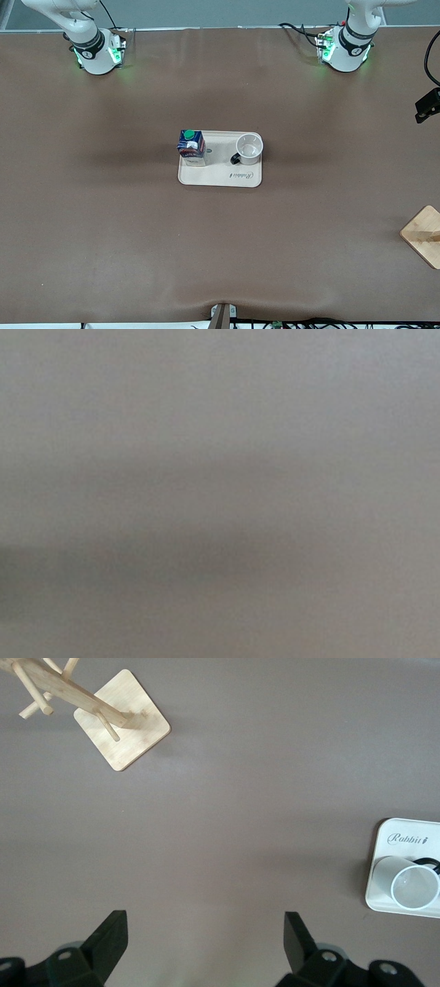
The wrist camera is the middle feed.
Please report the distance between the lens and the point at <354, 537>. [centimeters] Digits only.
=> 60.6
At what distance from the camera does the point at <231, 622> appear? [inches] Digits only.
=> 25.3
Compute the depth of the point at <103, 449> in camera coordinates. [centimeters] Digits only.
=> 63.1
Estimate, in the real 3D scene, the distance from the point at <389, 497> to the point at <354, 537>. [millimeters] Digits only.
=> 53
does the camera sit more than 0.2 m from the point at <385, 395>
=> yep
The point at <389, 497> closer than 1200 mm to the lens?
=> yep
